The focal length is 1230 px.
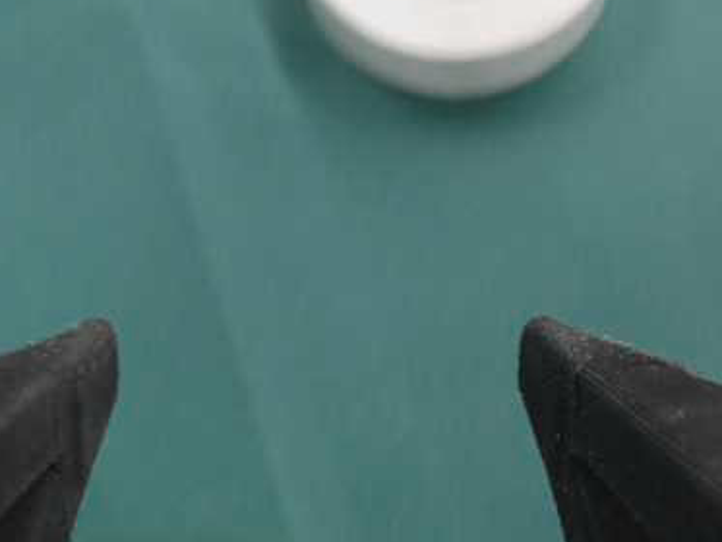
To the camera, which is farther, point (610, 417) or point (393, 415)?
point (393, 415)

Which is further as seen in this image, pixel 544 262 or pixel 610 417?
pixel 544 262

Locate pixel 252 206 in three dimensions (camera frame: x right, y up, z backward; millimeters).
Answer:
(-25, 15, -285)

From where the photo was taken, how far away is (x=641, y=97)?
292mm

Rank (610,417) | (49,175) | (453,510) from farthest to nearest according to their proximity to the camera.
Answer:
(49,175) > (453,510) > (610,417)

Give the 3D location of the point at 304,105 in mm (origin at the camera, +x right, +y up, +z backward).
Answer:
(-13, 39, -293)

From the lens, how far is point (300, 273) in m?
0.28

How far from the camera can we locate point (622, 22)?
0.30 meters

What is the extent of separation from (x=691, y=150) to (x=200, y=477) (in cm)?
13.3

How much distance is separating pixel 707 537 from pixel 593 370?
3.5 cm

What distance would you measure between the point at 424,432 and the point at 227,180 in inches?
2.94

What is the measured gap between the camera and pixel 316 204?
0.934 ft

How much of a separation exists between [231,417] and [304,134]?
0.229 feet

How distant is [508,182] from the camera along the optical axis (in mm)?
286

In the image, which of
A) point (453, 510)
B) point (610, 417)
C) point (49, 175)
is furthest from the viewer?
point (49, 175)

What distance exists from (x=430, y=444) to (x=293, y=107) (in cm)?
8.7

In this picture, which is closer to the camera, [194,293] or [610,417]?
[610,417]

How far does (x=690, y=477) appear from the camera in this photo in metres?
0.10

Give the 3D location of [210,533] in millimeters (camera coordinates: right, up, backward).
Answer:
(-32, -56, -259)

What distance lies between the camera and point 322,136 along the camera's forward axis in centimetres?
29.0

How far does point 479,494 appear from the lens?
261 mm

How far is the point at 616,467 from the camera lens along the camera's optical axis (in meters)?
0.12

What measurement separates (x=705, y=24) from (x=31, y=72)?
0.16 metres
